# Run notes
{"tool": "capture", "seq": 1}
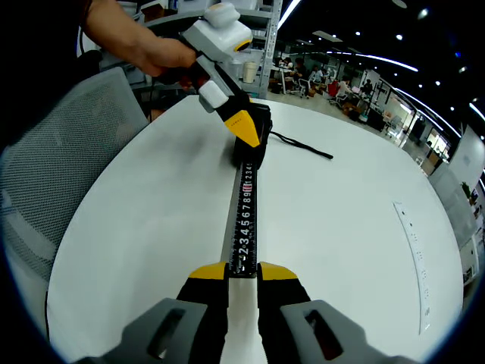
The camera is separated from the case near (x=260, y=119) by 0.20 meters.
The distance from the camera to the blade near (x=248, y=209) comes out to 0.16 meters.
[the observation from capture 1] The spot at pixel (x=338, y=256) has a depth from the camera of 0.16 meters.
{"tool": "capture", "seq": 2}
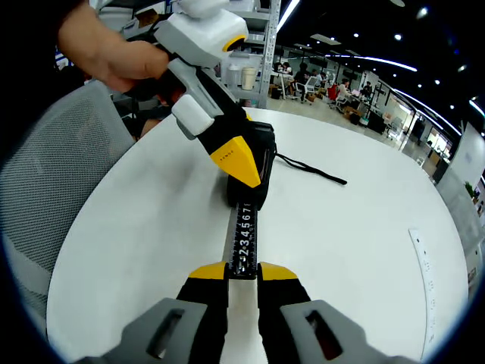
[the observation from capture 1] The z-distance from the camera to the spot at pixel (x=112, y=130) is 0.24 meters.
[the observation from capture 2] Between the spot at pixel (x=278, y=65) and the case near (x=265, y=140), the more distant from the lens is the spot at pixel (x=278, y=65).
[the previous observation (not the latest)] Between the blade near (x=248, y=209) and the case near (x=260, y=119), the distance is 0.12 meters.
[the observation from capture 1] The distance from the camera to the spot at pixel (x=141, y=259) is 0.13 meters.
